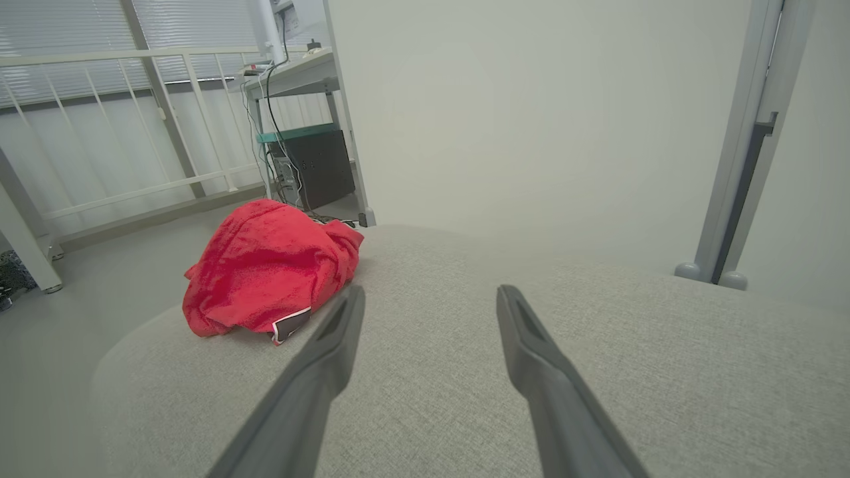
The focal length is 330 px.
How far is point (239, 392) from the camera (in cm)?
27.0
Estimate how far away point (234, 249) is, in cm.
33.9
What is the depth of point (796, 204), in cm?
47.3
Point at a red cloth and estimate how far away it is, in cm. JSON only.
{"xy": [275, 264], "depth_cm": 34.8}
